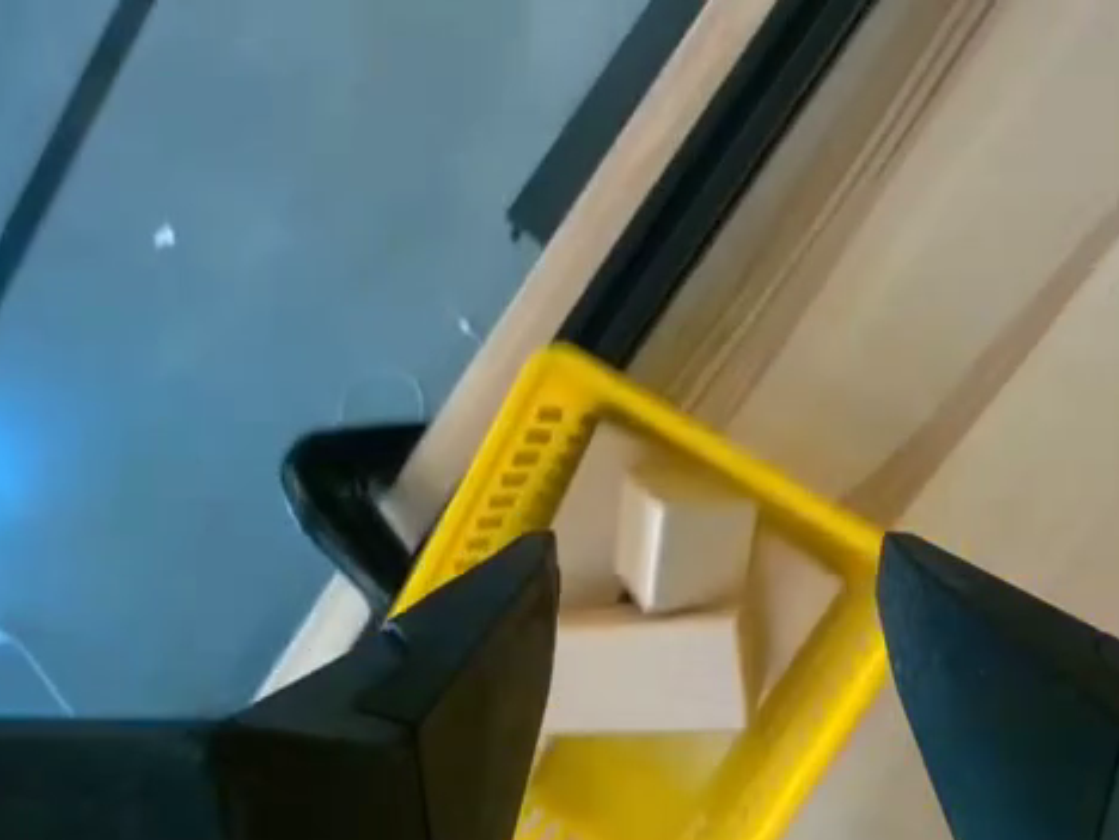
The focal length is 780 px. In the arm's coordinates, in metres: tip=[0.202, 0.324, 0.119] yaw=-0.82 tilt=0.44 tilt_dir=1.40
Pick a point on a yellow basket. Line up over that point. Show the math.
Yellow basket: pixel (632, 798)
Spot straight below the gripper: (795, 516)
Error right in the picture ≈ -0.057 m
Error up in the picture ≈ -0.098 m
Picture right, in the arm's axes = (cos(yaw), sin(yaw)) = (cos(-0.82), sin(-0.82)) = (0.682, -0.731)
Picture up, in the arm's axes = (-sin(yaw), cos(yaw)) = (0.731, 0.682)
Move = error right × picture right + error up × picture up = -0.057 × (0.682, -0.731) + (-0.098) × (0.731, 0.682) = (-0.111, -0.025) m
Goal = tip + move = (0.202, 0.324) + (-0.111, -0.025) = (0.091, 0.299) m
Length of the move = √((-0.111)² + (-0.025)²) = 0.114 m
Already lined up (within 0.02 m)? 0.114 ≥ 0.02, so no
